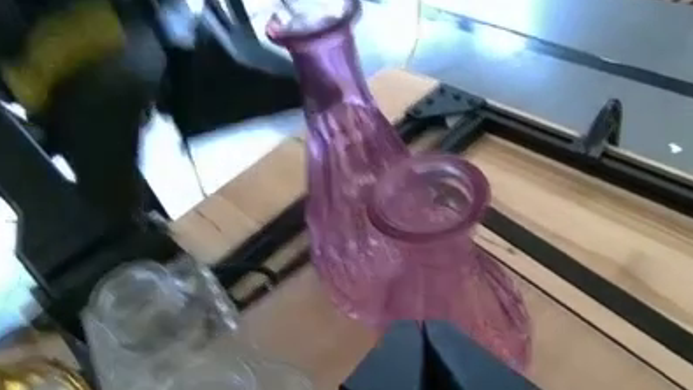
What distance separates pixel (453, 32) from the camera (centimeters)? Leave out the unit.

245.4

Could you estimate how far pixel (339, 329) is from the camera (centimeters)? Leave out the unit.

27.8

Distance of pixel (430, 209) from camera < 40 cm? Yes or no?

yes

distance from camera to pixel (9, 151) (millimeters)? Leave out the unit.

387

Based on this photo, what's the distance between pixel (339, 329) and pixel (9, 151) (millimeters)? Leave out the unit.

264

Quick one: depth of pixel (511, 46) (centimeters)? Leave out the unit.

228.1

